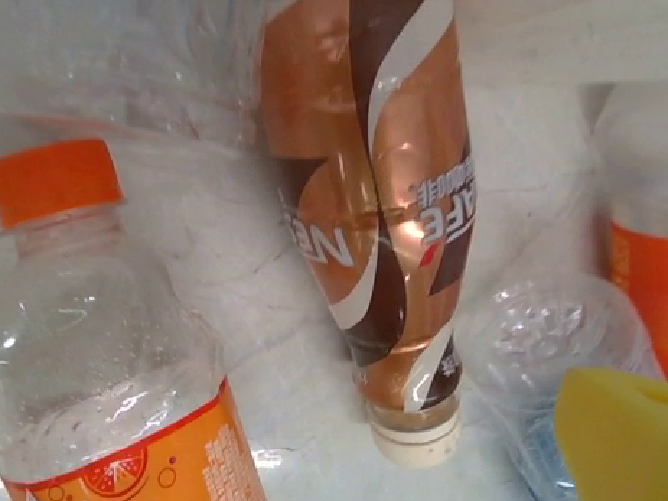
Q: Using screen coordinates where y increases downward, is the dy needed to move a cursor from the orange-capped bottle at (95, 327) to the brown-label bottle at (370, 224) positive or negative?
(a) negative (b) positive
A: a
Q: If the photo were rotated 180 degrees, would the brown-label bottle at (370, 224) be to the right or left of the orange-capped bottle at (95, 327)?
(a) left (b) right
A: a
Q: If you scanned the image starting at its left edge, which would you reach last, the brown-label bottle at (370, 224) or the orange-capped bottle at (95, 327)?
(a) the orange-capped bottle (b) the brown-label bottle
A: b
